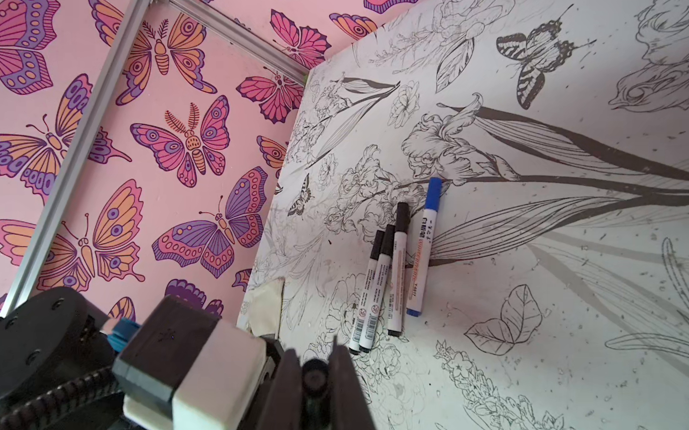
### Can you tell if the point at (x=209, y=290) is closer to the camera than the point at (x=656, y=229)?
No.

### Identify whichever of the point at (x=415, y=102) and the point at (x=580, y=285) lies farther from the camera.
The point at (x=415, y=102).

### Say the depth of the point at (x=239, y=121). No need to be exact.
73 cm.

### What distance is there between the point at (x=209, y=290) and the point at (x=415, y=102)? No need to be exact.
59 cm.

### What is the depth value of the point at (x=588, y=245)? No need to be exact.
25 cm.

